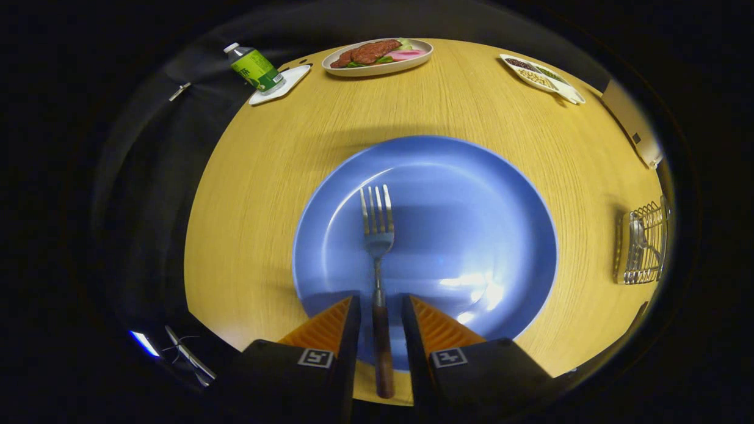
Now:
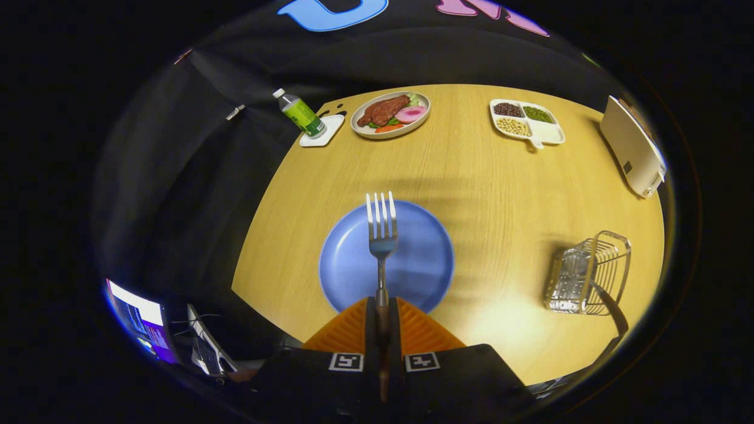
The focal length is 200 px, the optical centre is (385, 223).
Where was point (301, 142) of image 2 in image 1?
[252, 100]
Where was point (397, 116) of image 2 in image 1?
[388, 55]
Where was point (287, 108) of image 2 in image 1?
[237, 61]
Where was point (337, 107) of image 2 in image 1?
[300, 62]
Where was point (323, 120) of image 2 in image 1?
[282, 74]
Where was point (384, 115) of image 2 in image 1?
[371, 54]
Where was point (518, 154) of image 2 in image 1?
[551, 104]
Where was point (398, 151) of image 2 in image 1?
[400, 87]
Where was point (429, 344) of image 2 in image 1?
on the gripper
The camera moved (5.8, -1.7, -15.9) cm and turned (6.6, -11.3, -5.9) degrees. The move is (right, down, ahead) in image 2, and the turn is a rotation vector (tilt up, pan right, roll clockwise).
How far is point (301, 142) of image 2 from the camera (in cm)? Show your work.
Same point in image 1: (252, 100)
Lens distortion: too large to triangulate
Depth ≈ 53.9 cm
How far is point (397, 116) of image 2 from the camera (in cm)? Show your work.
Same point in image 1: (388, 55)
Lens distortion: too large to triangulate
Depth ≈ 42.2 cm
